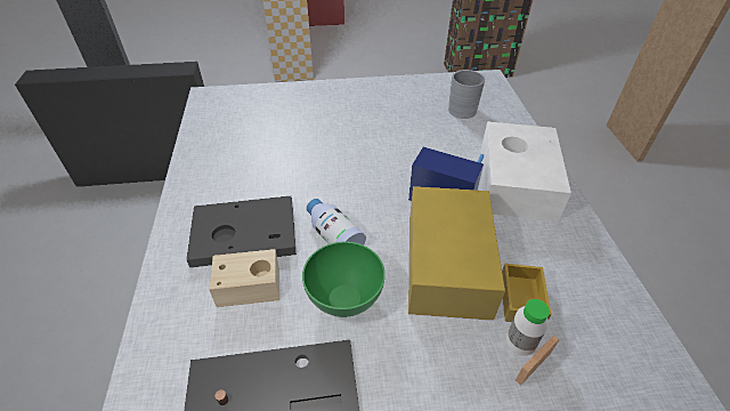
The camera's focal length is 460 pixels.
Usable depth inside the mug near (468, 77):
81 mm
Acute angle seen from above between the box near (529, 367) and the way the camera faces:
49 deg
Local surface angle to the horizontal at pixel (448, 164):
0 deg
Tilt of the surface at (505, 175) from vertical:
90 deg
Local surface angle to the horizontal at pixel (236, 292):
89 deg
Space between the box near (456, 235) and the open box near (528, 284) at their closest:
16 mm
